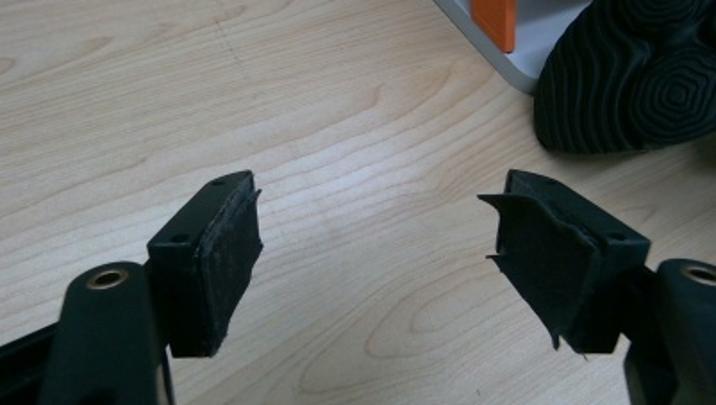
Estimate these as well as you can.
Please give distance of point (x=375, y=330) from point (x=150, y=84). Measure in m. Digits only. 0.180
Depth ordering question: point (x=368, y=279) in front of point (x=540, y=191) relative to the camera? no
How far are point (x=368, y=279) and point (x=120, y=182) from each other, in m? Digits only. 0.127
Point (x=375, y=330) is it farther from camera than point (x=150, y=84)? no
Which is closer: point (x=404, y=236), point (x=313, y=29)? point (x=404, y=236)
how far away is point (x=120, y=182) from the camera in this shot
Measure in m. Digits only. 0.184
